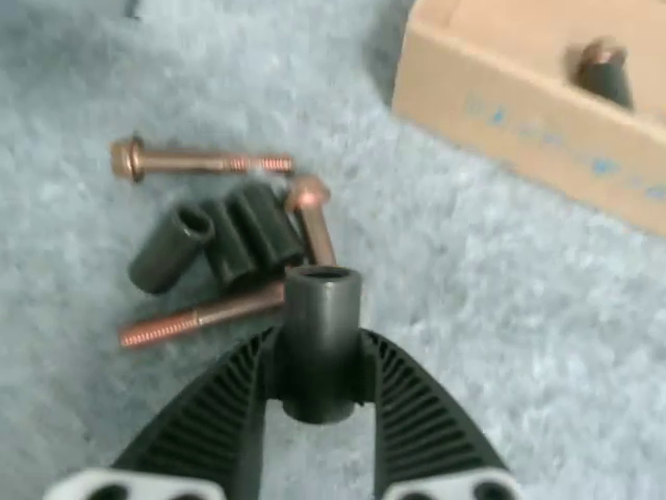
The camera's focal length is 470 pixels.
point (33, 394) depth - 16.8 centimetres
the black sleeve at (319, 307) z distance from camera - 11.2 centimetres
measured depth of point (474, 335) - 18.2 centimetres
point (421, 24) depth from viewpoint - 17.1 centimetres
